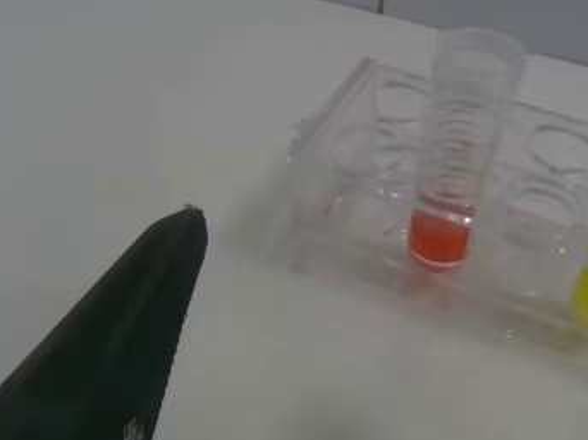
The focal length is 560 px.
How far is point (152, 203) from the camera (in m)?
0.304
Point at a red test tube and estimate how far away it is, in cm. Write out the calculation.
Location: (446, 162)
Edge pixels: (424, 139), (492, 159)
Span in the image = sqrt((492 - 424)**2 + (159 - 139)**2) = 71 px
Real span ~ 2.7 cm
Depth = focal length * real span / span in the image = 560 * 2.7 / 71 = 21.3 cm
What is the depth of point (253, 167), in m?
0.326
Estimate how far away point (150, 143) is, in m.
0.337
